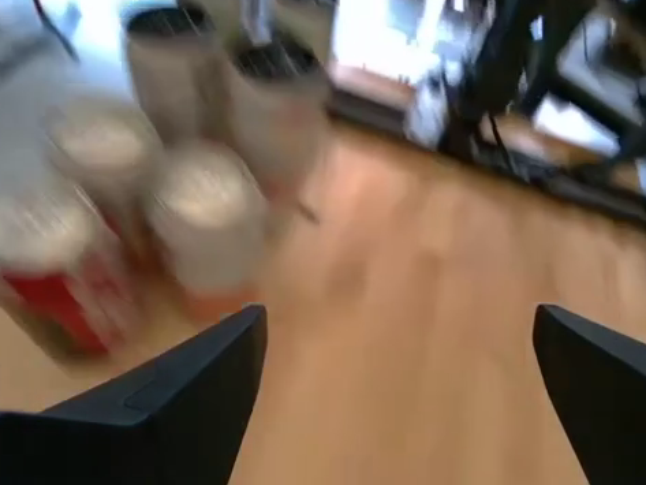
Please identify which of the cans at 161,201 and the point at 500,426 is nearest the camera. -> cans at 161,201
